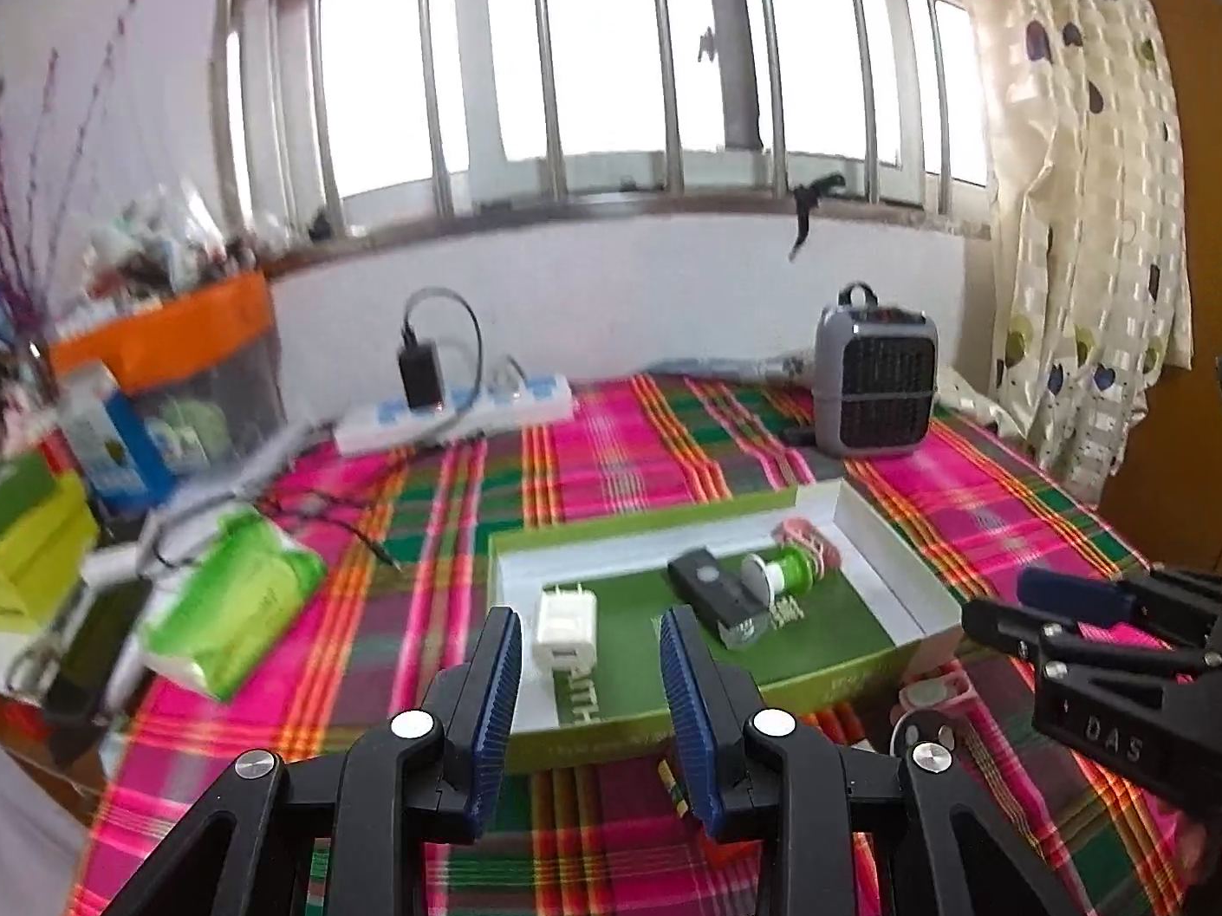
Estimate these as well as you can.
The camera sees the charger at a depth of 0.269 meters.
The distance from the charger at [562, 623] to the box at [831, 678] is 0.136 meters.
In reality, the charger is 0.031 meters wide.
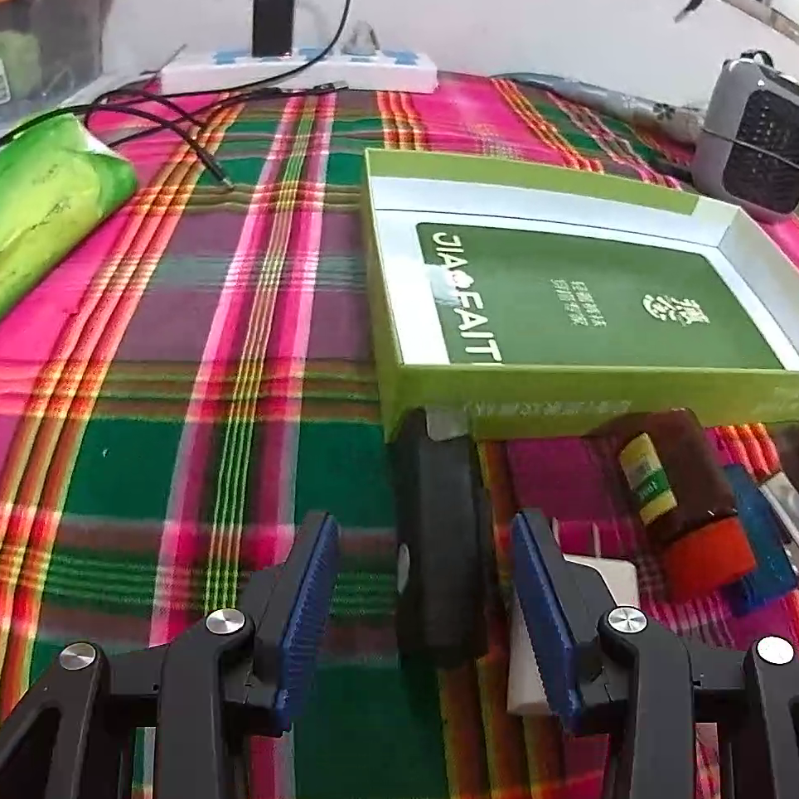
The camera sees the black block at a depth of 0.115 meters.
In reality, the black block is 0.023 meters wide.
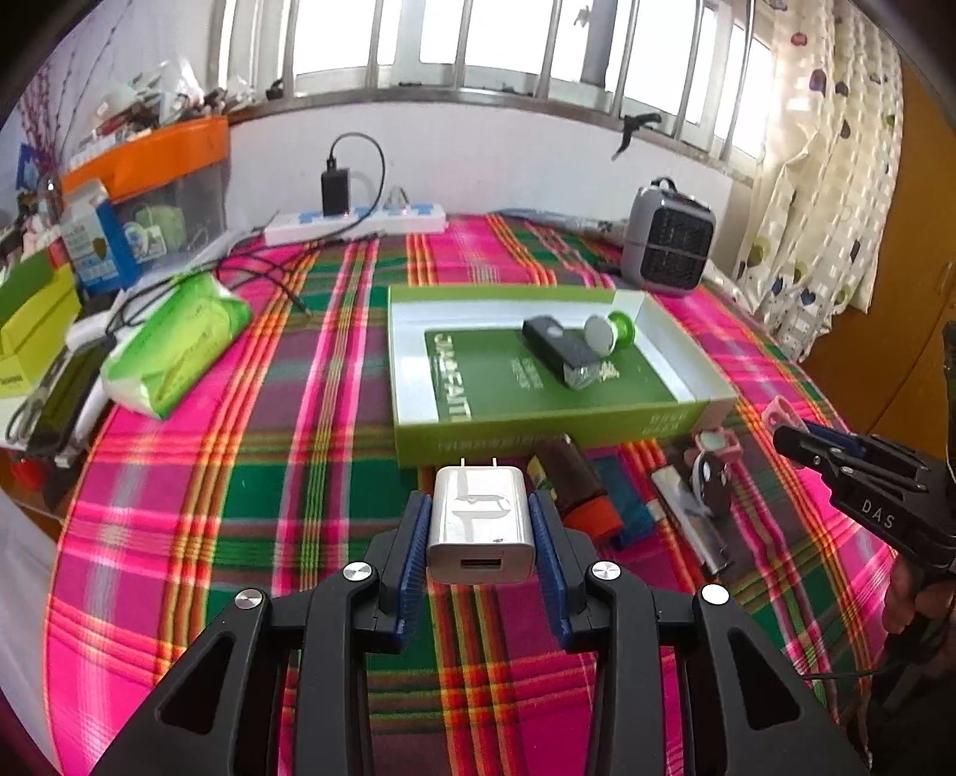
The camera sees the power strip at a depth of 0.433 meters.
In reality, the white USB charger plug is 0.029 meters wide.
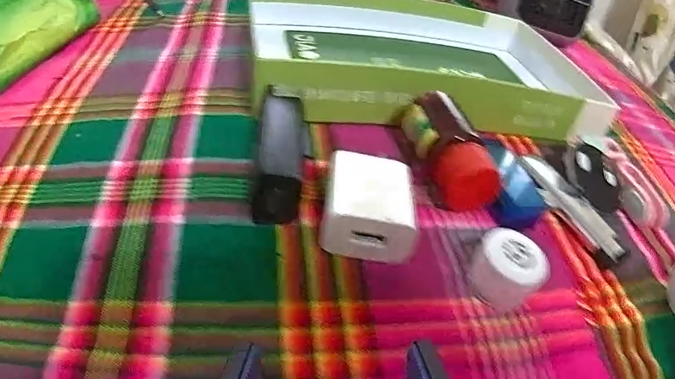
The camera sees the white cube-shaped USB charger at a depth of 0.150 meters.
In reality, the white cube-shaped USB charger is 0.033 meters wide.
